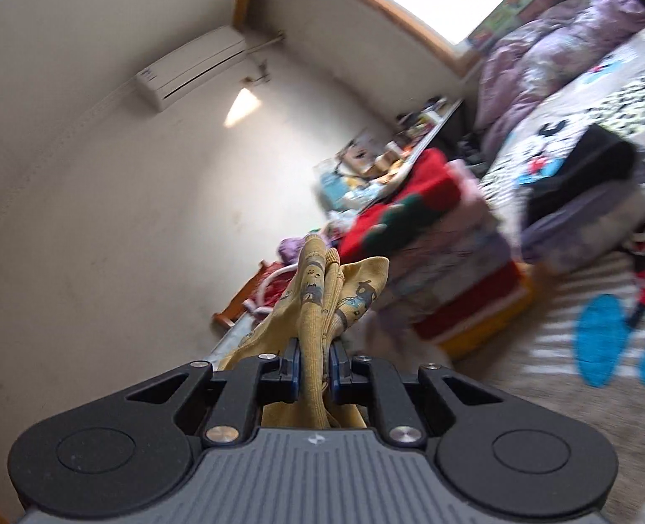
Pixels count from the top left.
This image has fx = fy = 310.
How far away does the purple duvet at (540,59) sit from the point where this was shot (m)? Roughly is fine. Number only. 0.85
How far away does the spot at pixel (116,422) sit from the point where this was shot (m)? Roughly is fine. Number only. 0.05
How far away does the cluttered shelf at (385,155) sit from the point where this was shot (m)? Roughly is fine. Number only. 1.86
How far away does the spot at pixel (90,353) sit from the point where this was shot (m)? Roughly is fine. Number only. 1.32
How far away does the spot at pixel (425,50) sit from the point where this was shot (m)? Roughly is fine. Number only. 1.51
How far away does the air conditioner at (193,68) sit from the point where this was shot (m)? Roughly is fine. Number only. 1.68
